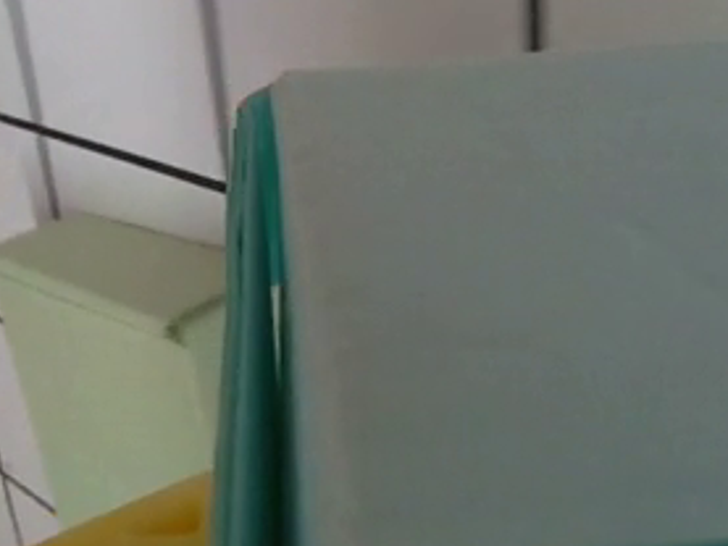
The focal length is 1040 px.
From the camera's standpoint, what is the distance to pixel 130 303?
283 mm

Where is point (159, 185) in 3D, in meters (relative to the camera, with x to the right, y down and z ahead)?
(-0.064, -0.028, 0.320)

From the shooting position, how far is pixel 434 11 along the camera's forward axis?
0.733ft

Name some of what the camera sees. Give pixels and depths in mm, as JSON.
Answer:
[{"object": "green box", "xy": [106, 363], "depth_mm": 303}]

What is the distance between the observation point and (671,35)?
0.191 m

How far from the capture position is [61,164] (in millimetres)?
355

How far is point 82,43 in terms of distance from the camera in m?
0.316

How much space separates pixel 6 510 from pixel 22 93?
259 millimetres

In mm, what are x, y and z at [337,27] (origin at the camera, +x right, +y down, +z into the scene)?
(-6, -59, 244)

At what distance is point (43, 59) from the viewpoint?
335 mm

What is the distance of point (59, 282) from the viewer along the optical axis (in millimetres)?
304

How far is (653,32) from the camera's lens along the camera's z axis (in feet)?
0.635
